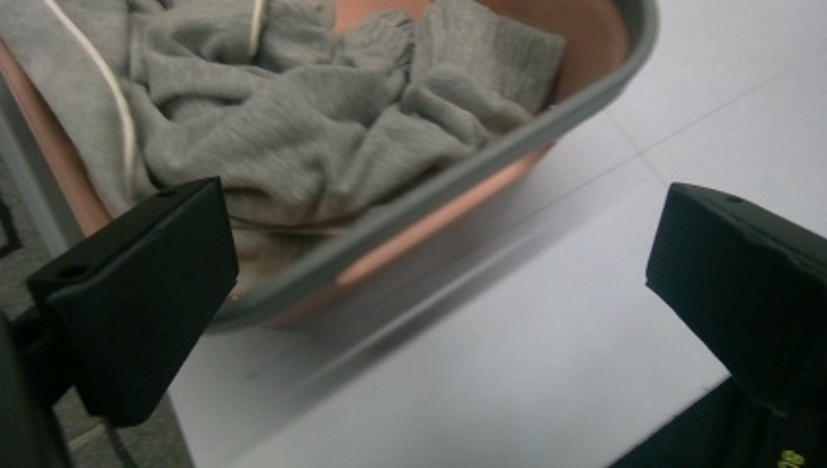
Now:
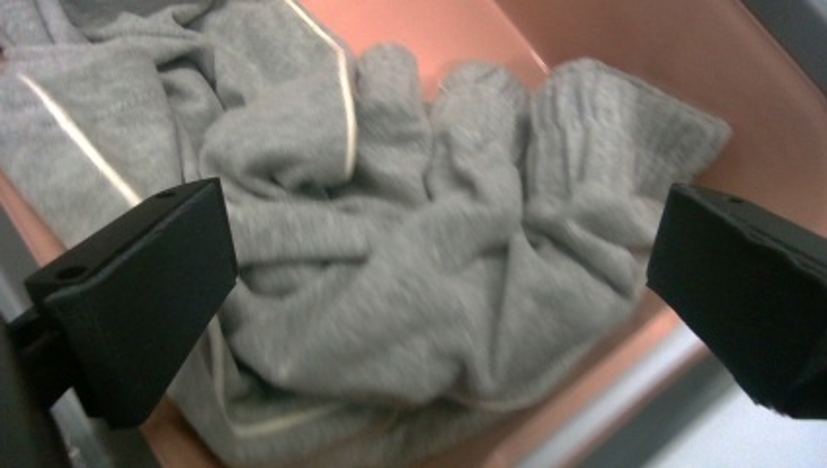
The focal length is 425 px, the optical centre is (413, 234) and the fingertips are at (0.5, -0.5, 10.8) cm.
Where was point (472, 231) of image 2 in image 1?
[343, 83]
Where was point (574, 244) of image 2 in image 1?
[429, 107]
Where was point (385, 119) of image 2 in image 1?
[290, 19]
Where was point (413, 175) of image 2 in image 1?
[309, 60]
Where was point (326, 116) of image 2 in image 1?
[239, 2]
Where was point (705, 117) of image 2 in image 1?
[547, 34]
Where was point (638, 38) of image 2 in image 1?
out of view
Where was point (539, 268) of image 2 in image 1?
[396, 115]
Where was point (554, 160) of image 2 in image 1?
[424, 57]
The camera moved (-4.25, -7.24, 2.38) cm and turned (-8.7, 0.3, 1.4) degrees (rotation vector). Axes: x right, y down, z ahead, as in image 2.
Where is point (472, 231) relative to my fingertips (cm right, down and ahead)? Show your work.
Same point in image 1: (343, 83)
Lens distortion: small
Without the rotation = (343, 83) rotated by (8.7, -0.3, -1.4) degrees = (331, 7)
Parallax in y = 7 - 231 = -224 px
Pixels from centre = 7 - 234 = -227 px
Depth = (focal length × move down - pixels from centre × move ahead) / parallax = (425 × (-7.24) - (-227) × 2.38) / (-224) = (-3077 - (-540.26)) / (-224) = -2536.74 / (-224) = 11.3 cm
Right of the camera = (x - centre x) × depth / focal length = (472 - 413) × 11.3 / 425 = 1.6 cm
Down from the camera = (y - centre y) × depth / focal length = (231 - 234) × 11.3 / 425 = -0.1 cm
From the fingertips = (right, down, depth) - fingertips = (1.6, -0.1, 11.3) - (0.5, -0.5, 10.8) = (1.1, 0.4, 0.5) cm
Would the fingertips close on that exact spot? yes
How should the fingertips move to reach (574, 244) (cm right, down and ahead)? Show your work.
Same point in image 1: (429, 107)
Lens distortion: small
Without the rotation = (429, 107) rotated by (8.7, -0.3, -1.4) degrees = (424, 32)
Parallax in y = 32 - 244 = -212 px
Pixels from centre = 32 - 234 = -202 px
Depth = (focal length × move down - pixels from centre × move ahead) / parallax = (425 × (-7.24) - (-202) × 2.38) / (-212) = (-3077 - (-480.76)) / (-212) = -2596.24 / (-212) = 12.2 cm
Right of the camera = (x - centre x) × depth / focal length = (574 - 413) × 12.2 / 425 = 4.6 cm
Down from the camera = (y - centre y) × depth / focal length = (244 - 234) × 12.2 / 425 = 0.3 cm
From the fingertips = (right, down, depth) - fingertips = (4.6, 0.3, 12.2) - (0.5, -0.5, 10.8) = (4.1, 0.8, 1.4) cm
Would the fingertips close on that exact spot? maybe
